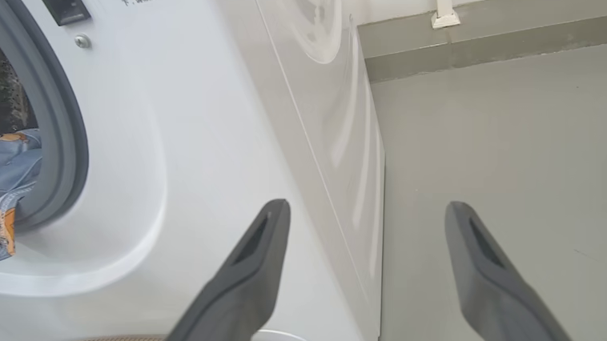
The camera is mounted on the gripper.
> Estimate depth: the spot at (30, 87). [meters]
0.276
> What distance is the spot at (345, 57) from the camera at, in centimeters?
48.1
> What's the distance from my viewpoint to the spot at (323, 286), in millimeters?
352
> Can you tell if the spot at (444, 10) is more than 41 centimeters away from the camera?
yes
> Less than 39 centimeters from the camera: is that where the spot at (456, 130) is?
no
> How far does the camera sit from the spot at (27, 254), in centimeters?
42.3
